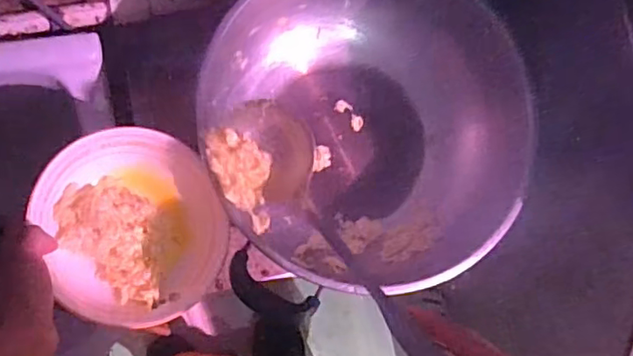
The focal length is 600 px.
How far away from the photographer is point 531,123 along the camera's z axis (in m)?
0.608

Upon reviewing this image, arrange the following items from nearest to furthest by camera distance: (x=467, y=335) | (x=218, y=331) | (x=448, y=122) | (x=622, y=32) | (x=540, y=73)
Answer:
(x=467, y=335)
(x=622, y=32)
(x=540, y=73)
(x=448, y=122)
(x=218, y=331)

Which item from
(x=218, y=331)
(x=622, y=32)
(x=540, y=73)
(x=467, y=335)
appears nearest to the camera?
(x=467, y=335)

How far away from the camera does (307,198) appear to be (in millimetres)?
661

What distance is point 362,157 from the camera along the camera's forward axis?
70.9 cm

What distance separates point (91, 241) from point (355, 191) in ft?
1.038

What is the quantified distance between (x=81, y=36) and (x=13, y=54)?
7.5 centimetres

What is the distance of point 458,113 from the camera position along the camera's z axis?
2.200ft

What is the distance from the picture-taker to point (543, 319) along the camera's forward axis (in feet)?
2.110

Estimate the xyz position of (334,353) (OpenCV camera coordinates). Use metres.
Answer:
(0.039, 0.378, 1.265)

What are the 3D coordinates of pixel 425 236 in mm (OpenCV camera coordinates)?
(116, 63, 646)

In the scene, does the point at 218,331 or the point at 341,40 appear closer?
the point at 341,40

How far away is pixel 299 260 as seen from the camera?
0.630 meters

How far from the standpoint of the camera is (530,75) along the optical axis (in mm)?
603

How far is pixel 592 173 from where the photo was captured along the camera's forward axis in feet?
1.845

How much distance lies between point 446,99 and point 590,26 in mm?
167

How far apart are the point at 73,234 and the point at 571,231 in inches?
18.35

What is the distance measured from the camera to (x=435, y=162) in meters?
0.695

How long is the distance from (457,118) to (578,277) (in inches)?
8.07

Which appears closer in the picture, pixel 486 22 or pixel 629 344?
pixel 629 344

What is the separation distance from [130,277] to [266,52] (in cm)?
29.1

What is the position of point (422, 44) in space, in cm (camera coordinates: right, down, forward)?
(11.4, -14.5, 66.9)

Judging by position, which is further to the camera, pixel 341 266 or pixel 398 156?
pixel 398 156
